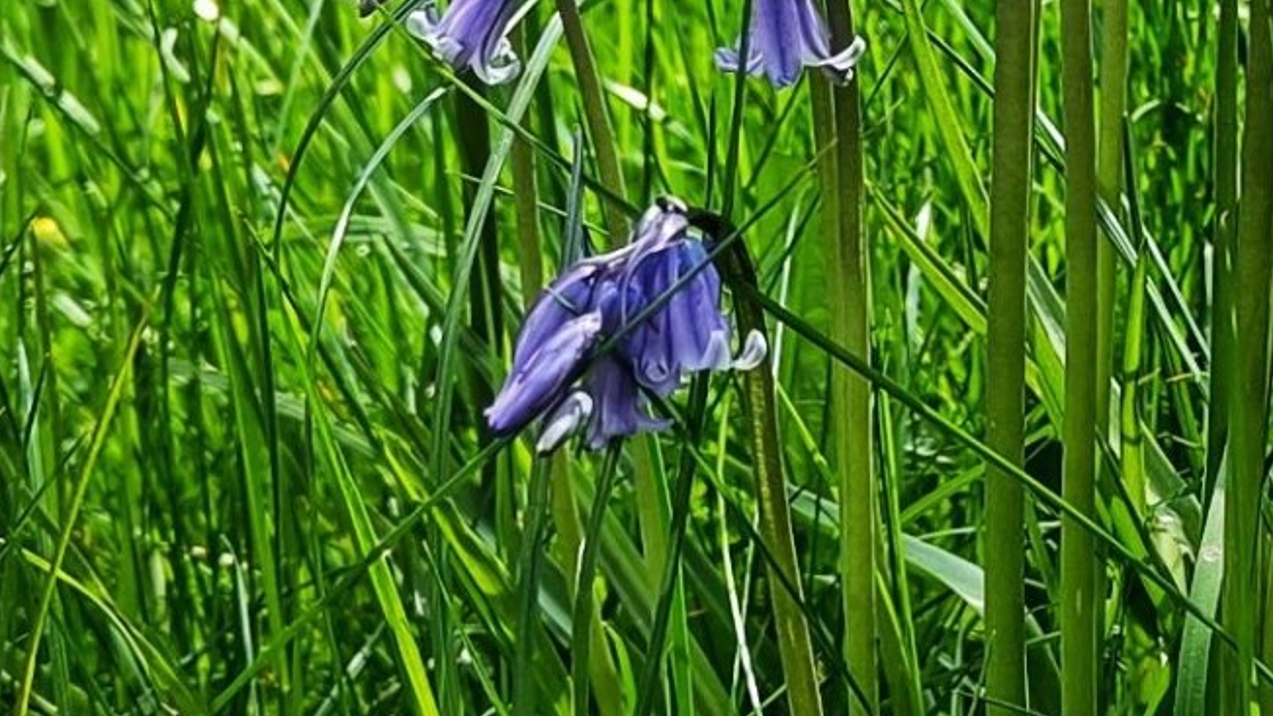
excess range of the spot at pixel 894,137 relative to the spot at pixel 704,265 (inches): 9.6
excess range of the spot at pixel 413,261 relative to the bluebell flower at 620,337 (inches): 9.0
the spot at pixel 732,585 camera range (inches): 32.9
